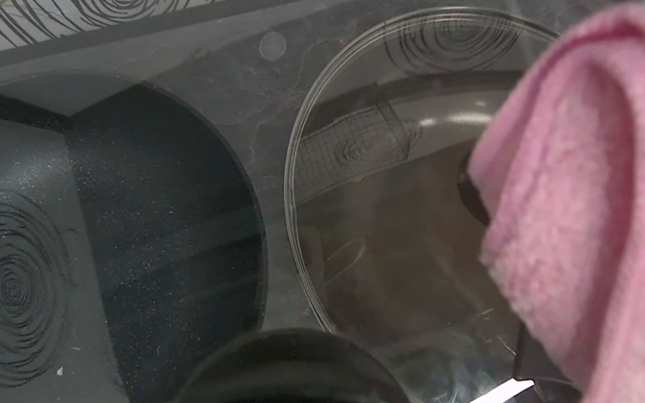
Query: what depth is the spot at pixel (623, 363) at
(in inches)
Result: approximately 3.9 in
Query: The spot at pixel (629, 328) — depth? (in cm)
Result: approximately 9.6 cm
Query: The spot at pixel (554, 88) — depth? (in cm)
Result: approximately 8.8 cm
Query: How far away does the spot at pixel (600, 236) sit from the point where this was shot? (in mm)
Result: approximately 96 mm
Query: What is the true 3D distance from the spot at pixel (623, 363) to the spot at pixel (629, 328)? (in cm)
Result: approximately 0.8 cm
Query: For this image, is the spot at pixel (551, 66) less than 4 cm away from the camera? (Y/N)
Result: N
